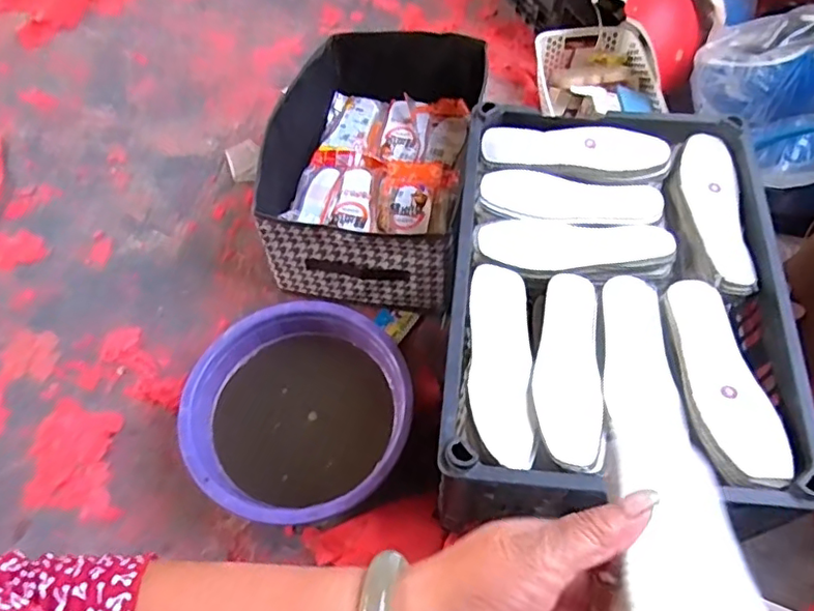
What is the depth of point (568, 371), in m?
0.612
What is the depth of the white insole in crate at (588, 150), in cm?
77.1
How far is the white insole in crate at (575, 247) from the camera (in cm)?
70.5
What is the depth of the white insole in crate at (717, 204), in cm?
71.1
